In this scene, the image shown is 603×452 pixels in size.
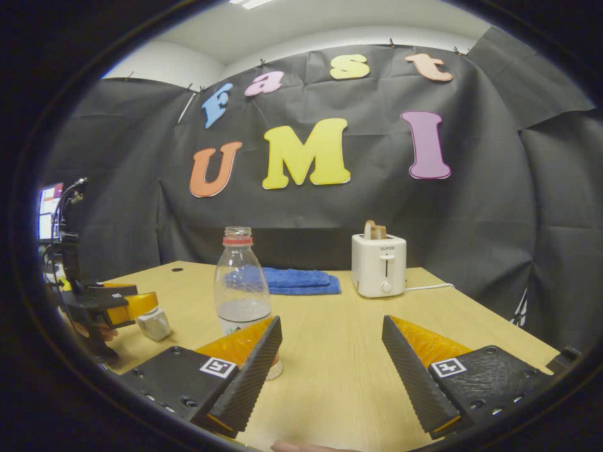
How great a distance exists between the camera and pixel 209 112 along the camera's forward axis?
1.02 m

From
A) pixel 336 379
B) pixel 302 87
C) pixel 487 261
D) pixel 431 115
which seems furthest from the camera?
pixel 302 87

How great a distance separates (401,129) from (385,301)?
665mm

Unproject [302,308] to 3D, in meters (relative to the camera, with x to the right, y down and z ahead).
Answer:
(-0.004, 0.213, 0.427)

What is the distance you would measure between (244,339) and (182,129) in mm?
1579

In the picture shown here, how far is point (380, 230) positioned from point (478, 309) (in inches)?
13.74

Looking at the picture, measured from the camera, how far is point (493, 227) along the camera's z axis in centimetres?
44.7

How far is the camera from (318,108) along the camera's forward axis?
74.2cm

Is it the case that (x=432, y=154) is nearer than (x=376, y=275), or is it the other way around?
(x=376, y=275)

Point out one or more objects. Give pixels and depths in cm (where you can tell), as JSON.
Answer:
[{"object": "bottle", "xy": [240, 290], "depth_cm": 17.8}, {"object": "teapot", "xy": [153, 323]}]

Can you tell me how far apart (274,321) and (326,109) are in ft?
2.91

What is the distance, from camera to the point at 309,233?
725 millimetres

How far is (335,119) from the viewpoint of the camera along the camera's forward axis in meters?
0.71

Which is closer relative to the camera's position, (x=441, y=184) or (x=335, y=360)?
(x=335, y=360)

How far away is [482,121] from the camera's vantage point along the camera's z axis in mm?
438

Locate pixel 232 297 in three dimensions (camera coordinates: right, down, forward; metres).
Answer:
(-0.069, 0.077, 0.176)

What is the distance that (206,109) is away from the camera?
3.401 feet

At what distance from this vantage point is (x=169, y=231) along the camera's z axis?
1.08m
